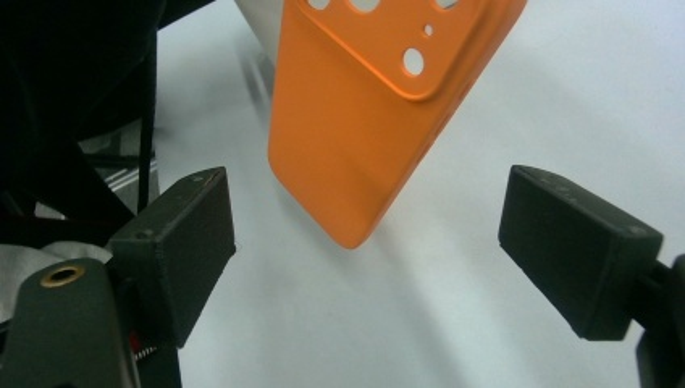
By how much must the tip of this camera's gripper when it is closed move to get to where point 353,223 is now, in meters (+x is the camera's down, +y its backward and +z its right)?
(0.008, -0.059, -0.003)

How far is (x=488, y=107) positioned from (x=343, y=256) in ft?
0.509

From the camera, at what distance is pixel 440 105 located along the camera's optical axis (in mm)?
102

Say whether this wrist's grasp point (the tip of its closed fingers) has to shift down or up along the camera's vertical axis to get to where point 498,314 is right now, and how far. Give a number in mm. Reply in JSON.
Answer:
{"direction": "down", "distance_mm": 60}

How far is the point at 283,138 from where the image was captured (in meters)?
0.178

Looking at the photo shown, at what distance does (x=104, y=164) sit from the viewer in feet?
3.948

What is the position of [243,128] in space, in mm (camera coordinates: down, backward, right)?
(-60, -323, -91)

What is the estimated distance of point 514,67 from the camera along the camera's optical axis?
0.275 m

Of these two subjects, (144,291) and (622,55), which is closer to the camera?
(144,291)

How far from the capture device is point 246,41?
1.272ft

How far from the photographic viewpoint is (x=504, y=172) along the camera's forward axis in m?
0.233

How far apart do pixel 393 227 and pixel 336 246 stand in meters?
0.040

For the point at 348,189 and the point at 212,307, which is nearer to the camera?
the point at 348,189

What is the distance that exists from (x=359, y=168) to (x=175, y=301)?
0.091 metres

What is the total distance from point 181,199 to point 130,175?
1.321 metres

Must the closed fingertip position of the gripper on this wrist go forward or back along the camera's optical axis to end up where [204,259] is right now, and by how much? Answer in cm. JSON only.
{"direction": "back", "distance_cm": 3.5}

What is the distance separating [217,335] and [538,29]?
1.114 feet

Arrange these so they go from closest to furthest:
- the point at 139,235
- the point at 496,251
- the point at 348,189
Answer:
1. the point at 139,235
2. the point at 348,189
3. the point at 496,251

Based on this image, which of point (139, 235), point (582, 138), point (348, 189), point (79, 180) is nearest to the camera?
point (139, 235)

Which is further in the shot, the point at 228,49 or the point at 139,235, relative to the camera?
the point at 228,49

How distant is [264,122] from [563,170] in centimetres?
23.8

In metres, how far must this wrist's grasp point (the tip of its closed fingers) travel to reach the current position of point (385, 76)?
0.044

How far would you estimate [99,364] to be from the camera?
46 millimetres

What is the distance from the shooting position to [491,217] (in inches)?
8.68

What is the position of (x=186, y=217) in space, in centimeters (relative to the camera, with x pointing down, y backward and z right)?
(0.5, -7.0, -3.1)

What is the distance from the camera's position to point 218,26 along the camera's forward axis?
417 mm

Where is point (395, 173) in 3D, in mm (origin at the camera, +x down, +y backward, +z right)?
(-7, -130, 20)
